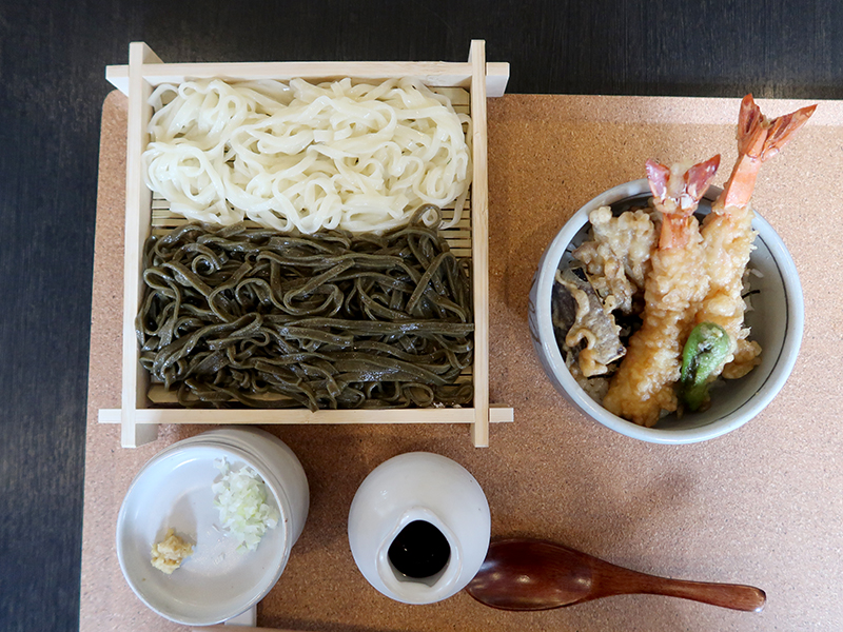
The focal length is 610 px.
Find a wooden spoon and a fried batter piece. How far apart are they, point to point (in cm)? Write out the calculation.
Wooden spoon: pixel (584, 581), depth: about 31.9 cm
Fried batter piece: pixel (740, 232), depth: about 26.7 cm
Gap in the image plane: about 18.4 cm
Depth gap = 31.9 - 26.7 = 5.2 cm
Distance = sqrt(gap in the image plane^2 + depth gap^2) = sqrt(18.4^2 + 5.2^2) = 19.1 cm
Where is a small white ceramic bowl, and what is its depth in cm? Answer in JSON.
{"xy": [763, 322], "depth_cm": 28.4}
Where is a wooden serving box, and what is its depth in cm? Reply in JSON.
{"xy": [159, 220], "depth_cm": 32.2}
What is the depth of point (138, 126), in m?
0.310
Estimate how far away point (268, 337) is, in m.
0.310
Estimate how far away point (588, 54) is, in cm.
36.5
